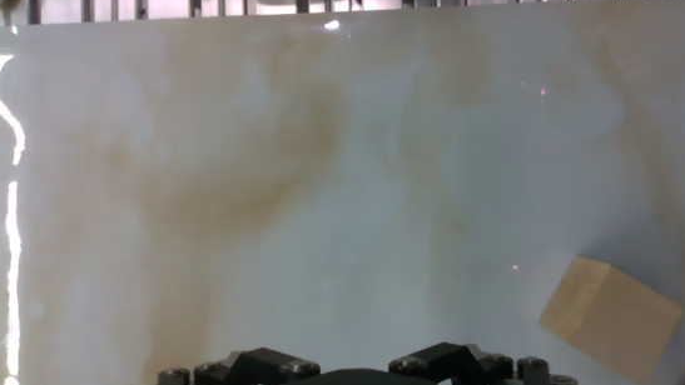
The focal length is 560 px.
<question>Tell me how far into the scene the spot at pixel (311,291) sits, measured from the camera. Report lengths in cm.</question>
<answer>42.7 cm</answer>
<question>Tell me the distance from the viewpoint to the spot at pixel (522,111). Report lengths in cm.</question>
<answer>41.5 cm</answer>
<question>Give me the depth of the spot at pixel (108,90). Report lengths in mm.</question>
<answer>403 mm</answer>
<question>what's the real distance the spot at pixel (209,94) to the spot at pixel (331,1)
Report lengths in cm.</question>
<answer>10.8 cm</answer>
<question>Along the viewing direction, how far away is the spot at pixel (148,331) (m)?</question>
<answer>0.430 m</answer>
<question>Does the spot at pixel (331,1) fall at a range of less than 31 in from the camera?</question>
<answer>Yes</answer>
